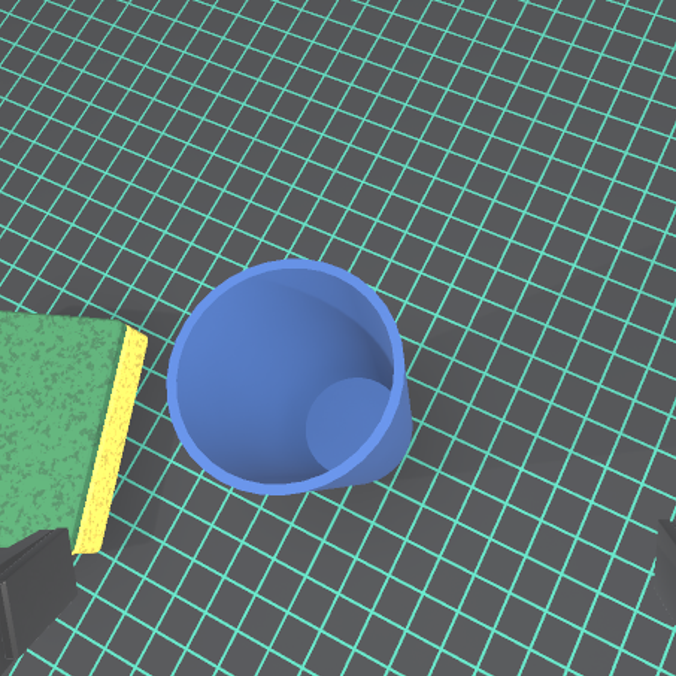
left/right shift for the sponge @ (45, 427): Left 0.15 metres.
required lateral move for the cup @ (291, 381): Left.
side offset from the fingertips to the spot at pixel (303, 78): Left 0.06 metres.
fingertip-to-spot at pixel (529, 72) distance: 0.28 metres.
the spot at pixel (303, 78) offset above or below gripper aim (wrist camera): Up 0.13 metres.
